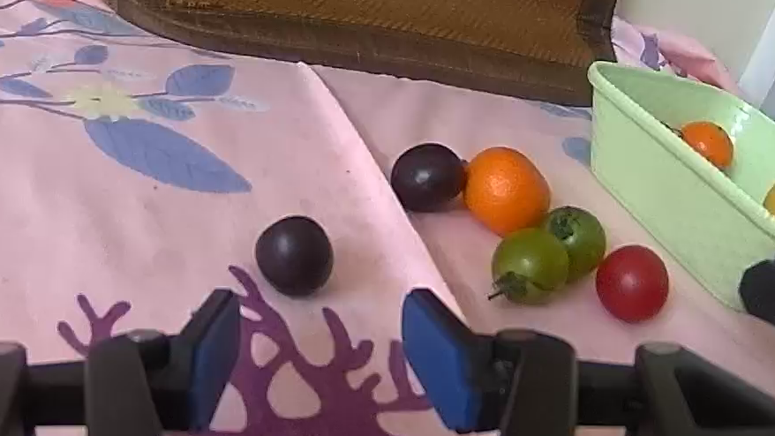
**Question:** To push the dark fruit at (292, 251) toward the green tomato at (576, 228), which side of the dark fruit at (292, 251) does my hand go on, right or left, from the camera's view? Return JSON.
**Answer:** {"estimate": "left"}

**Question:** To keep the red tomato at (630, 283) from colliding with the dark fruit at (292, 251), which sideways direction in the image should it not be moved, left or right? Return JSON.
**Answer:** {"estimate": "left"}

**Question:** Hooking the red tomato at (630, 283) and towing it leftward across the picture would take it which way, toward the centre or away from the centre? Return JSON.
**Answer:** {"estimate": "toward the centre"}

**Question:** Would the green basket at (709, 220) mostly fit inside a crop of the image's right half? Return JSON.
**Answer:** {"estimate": "yes"}

